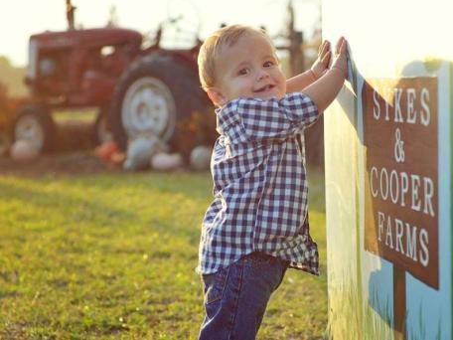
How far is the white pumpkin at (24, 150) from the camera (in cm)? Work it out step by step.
Edges: (10, 152), (38, 152)
Actual span ~ 29.9 cm
Span in the image = 38 - 10 = 28 px
Focal length ~ 990 px
Depth = focal length * actual span / span in the image = 990 * 29.9 / 28 = 1057.2 cm
